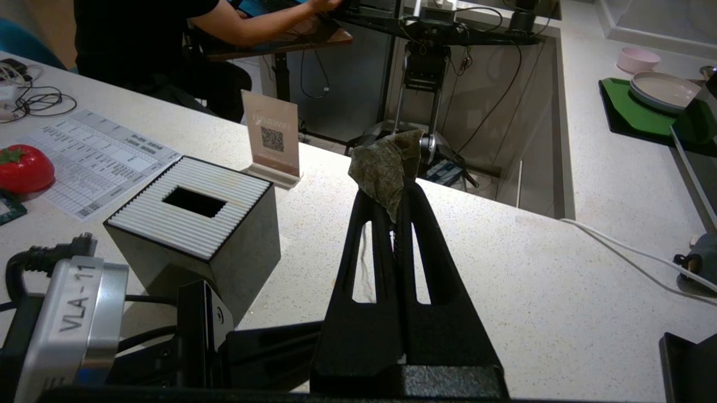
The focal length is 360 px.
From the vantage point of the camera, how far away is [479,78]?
1497 mm

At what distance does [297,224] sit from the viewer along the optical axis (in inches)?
23.53

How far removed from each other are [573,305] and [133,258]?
0.58 meters

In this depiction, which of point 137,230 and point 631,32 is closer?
point 137,230

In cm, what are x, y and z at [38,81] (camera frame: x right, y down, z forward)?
(-76.1, -28.9, 84.7)

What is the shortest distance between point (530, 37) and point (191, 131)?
45.05 inches

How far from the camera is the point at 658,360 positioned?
1.505ft

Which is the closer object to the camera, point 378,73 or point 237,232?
point 237,232

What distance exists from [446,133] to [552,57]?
1.789 feet

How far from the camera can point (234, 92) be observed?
1342mm

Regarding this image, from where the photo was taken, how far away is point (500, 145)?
165.3 centimetres

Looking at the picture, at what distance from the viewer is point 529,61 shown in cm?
136.9

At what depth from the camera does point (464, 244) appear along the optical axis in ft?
1.92

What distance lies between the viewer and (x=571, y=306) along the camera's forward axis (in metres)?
0.51

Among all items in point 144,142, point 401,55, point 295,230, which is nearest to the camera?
point 295,230

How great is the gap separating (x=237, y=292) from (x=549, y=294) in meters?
0.43

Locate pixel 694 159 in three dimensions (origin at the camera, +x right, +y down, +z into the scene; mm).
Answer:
(651, -87, 693)
